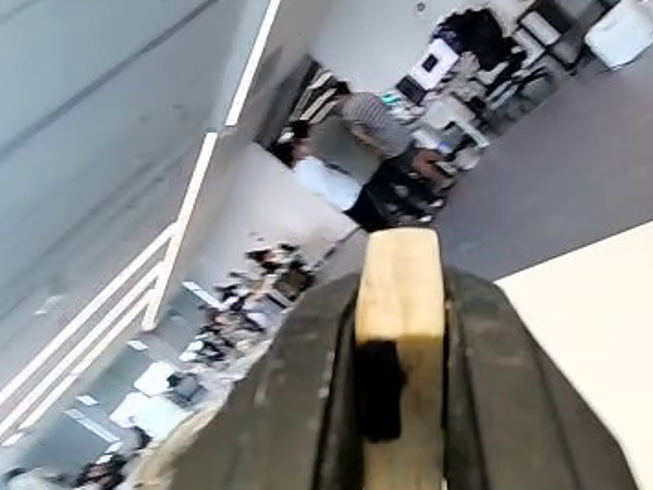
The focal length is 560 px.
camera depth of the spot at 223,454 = 6.4 cm
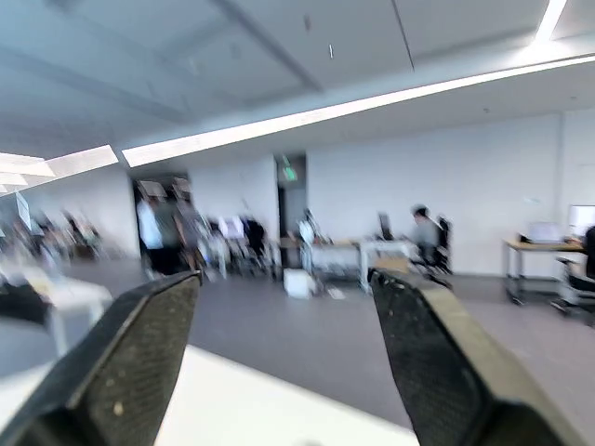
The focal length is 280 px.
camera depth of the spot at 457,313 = 6.5 cm
